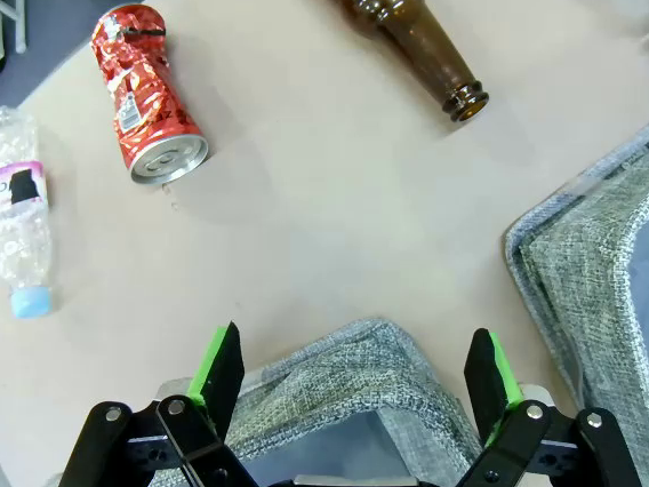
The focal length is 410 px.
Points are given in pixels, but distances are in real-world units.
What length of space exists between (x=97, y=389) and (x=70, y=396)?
27mm

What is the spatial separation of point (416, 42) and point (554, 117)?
10.3cm

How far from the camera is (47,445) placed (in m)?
0.229

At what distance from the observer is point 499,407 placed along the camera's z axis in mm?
104

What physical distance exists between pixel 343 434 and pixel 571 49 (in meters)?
0.299

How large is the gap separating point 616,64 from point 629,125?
0.175 ft

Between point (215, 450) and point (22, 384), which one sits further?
point (22, 384)

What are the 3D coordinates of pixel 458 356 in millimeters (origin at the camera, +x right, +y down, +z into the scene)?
(75, 63, 217)

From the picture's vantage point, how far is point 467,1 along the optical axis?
9.57 inches

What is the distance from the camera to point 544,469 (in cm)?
9.3

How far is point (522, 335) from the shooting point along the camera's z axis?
0.707ft

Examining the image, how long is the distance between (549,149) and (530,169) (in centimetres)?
2.1

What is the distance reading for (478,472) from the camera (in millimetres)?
76

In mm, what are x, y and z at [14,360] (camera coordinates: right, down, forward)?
(-230, 88, 239)

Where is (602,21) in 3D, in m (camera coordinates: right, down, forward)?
(0.221, -0.175, 0.242)

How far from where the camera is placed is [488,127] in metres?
0.229

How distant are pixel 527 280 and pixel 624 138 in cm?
13.1

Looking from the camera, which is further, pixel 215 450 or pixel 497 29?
pixel 497 29

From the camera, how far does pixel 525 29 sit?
0.242 meters

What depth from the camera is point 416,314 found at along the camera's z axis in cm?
22.1

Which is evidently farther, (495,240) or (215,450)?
(495,240)
